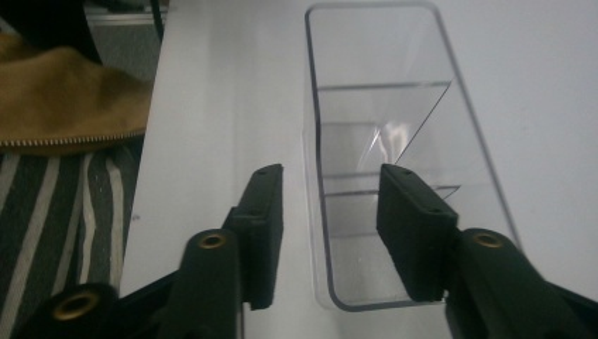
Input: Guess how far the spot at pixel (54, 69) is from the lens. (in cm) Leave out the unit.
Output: 25.9
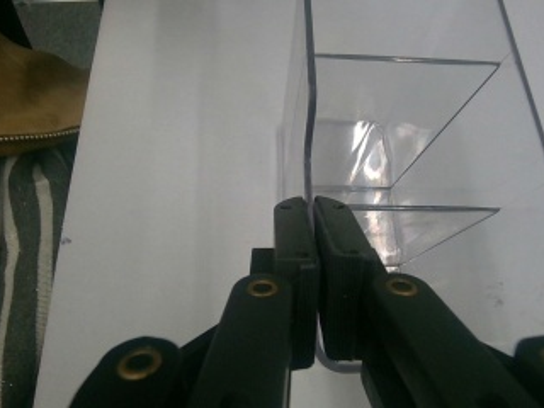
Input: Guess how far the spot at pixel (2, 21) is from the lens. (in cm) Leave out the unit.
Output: 32.8
